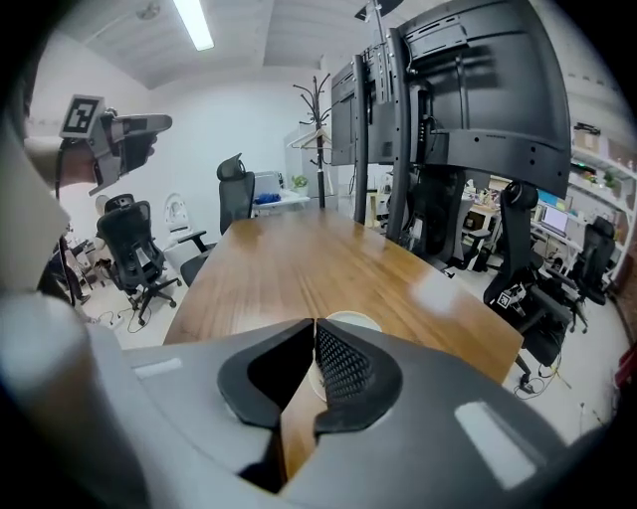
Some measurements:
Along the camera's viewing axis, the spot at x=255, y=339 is 7 centimetres out.
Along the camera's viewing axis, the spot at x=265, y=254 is 40 centimetres out.
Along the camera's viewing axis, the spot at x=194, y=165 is 143 centimetres out.
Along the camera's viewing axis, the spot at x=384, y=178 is 168 centimetres out.
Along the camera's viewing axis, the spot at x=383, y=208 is 268 centimetres out.
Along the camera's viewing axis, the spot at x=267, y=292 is 27 centimetres out.
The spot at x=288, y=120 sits 160 centimetres from the camera.
